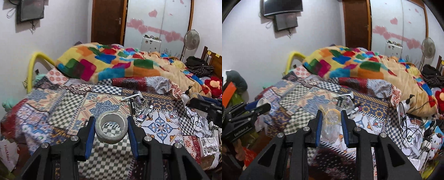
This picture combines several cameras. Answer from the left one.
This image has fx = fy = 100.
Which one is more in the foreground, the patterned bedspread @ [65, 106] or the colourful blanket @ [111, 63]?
patterned bedspread
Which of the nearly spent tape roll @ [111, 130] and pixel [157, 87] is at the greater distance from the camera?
pixel [157, 87]
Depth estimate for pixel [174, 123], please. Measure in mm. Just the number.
370
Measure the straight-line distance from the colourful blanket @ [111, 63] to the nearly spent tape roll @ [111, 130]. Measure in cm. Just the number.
54.2
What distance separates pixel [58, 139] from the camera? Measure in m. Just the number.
0.292
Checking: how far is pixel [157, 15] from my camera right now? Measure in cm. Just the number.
154.3
